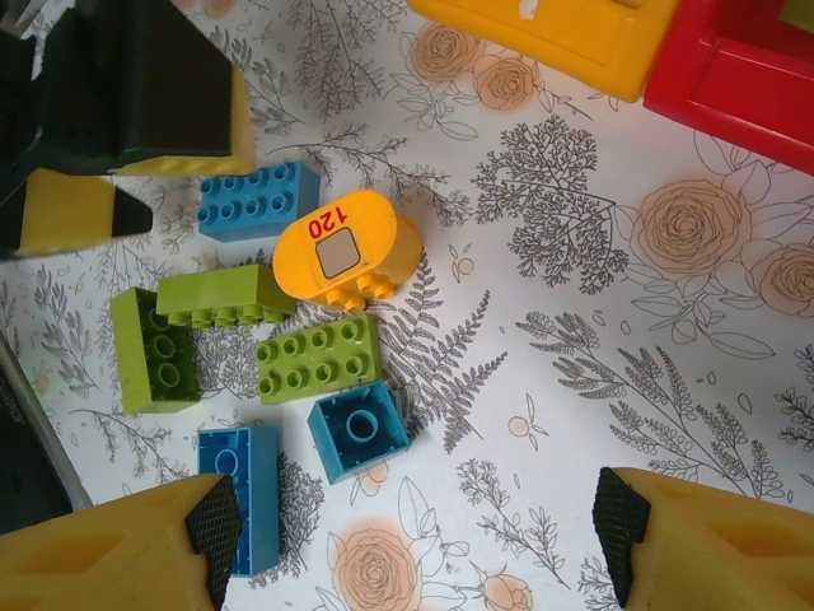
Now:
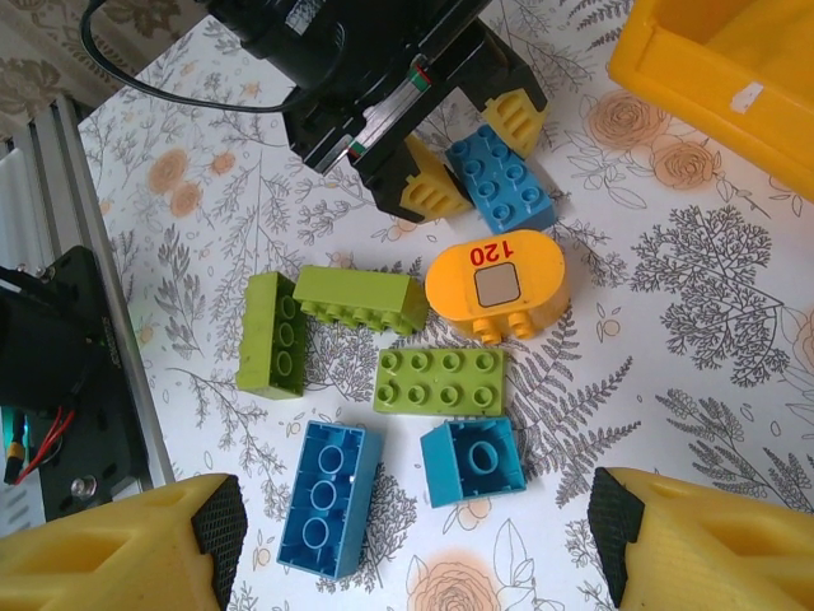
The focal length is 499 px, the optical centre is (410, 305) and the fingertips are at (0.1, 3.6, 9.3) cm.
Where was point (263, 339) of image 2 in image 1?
[137, 357]
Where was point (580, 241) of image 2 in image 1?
[423, 186]
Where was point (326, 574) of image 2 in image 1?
[244, 574]
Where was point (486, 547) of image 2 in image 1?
[391, 508]
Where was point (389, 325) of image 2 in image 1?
[257, 317]
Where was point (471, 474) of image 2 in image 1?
[353, 444]
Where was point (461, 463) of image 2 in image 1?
[338, 438]
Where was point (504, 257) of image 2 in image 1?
[339, 223]
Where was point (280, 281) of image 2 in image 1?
[141, 296]
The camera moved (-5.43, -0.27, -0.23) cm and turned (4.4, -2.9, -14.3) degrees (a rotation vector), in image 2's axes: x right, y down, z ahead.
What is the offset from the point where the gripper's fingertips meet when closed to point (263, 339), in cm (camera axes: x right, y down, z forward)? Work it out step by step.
In image 1: (137, 357)
Lens distortion: small
Corrected for the turn = (137, 357) rotated by (-4.4, 2.9, 14.3) degrees = (158, 329)
Shift in x = 158 - 263 = -105 px
Pixels from centre = 158 - 410 = -252 px
Depth = (focal length * move right - pixels from centre * move ahead) / shift = (499 * (-5.43) - (-252) * (-0.23)) / (-105) = (-2709.57 - 57.96) / (-105) = -2767.53 / (-105) = 26.4 cm
Right of the camera = (x - centre x) * depth / focal length = (263 - 410) * 26.4 / 499 = -7.8 cm
Down from the camera = (y - centre y) * depth / focal length = (339 - 305) * 26.4 / 499 = 1.8 cm
From the fingertips = (right, down, depth) - fingertips = (-7.8, 1.8, 26.4) - (0.1, 3.6, 9.3) = (-7.9, -1.8, 17.1) cm
Between the fingers? no
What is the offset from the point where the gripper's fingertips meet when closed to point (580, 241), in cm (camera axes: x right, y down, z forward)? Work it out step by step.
In image 1: (423, 186)
Lens distortion: small
Corrected for the turn = (423, 186) rotated by (-4.4, 2.9, 14.3) degrees = (472, 235)
Shift in x = 472 - 580 = -108 px
Pixels from centre = 472 - 410 = 62 px
Depth = (focal length * move right - pixels from centre * move ahead) / shift = (499 * (-5.43) - 62 * (-0.23)) / (-108) = (-2709.57 - (-14.26)) / (-108) = -2695.31 / (-108) = 25.0 cm
Right of the camera = (x - centre x) * depth / focal length = (580 - 410) * 25.0 / 499 = 8.5 cm
Down from the camera = (y - centre y) * depth / focal length = (241 - 305) * 25.0 / 499 = -3.2 cm
From the fingertips = (right, down, depth) - fingertips = (8.5, -3.2, 25.0) - (0.1, 3.6, 9.3) = (8.4, -6.8, 15.7) cm
Between the fingers? no
